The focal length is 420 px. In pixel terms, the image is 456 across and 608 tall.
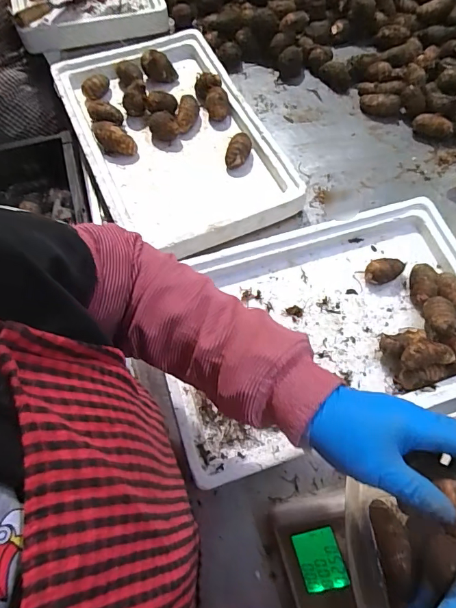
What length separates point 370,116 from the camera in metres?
0.793

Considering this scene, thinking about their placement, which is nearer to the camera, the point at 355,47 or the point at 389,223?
the point at 389,223

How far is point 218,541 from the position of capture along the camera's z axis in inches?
20.48

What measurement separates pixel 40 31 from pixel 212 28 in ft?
1.169

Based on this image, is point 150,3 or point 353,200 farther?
point 150,3

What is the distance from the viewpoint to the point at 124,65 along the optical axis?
2.628ft

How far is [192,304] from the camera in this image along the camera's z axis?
0.350 meters

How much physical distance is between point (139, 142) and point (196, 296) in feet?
1.647

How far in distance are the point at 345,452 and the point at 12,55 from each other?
3.389 feet

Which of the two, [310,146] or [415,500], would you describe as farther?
[310,146]

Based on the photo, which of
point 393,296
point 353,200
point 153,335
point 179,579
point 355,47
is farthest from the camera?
point 355,47

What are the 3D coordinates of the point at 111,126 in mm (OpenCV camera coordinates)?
(-193, -300, 712)

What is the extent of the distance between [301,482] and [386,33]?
35.72 inches

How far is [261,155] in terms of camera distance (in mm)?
712

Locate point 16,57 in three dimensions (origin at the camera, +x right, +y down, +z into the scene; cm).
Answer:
(-44.9, -52.8, 91.1)

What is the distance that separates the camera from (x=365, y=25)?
2.866 feet

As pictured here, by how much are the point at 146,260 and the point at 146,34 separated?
0.756m

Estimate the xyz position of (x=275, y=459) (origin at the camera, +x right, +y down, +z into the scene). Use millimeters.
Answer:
(58, 185, 496)

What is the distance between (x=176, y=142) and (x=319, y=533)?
63.8 cm

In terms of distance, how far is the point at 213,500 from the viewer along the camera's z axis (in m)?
0.525

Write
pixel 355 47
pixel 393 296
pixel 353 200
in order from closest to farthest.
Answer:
pixel 393 296 → pixel 353 200 → pixel 355 47

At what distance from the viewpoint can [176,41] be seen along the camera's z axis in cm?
83.5

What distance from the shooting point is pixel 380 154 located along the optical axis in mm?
752
